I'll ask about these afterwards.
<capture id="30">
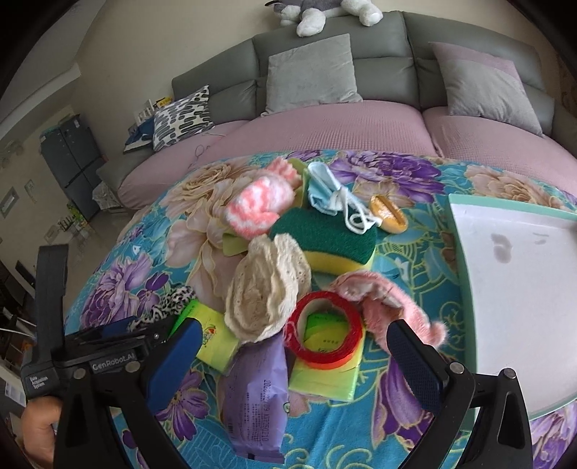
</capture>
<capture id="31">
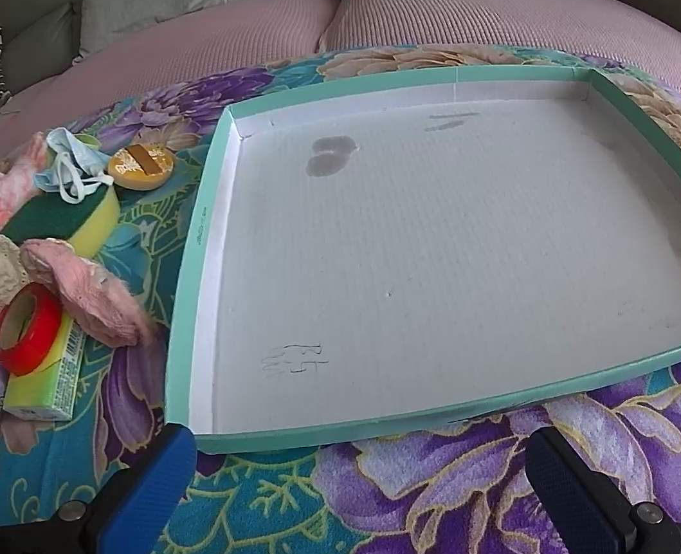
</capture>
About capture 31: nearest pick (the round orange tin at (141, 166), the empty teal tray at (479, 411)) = empty teal tray
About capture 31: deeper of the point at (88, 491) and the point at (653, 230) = point at (653, 230)
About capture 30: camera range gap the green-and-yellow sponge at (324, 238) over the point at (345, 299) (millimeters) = 38
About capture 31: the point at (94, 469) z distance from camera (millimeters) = 148
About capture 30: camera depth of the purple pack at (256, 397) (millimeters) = 111
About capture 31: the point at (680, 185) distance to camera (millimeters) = 176
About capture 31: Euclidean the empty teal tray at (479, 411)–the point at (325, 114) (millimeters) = 228
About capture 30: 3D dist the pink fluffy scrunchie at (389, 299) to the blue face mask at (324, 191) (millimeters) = 153
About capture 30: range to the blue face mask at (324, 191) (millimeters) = 235
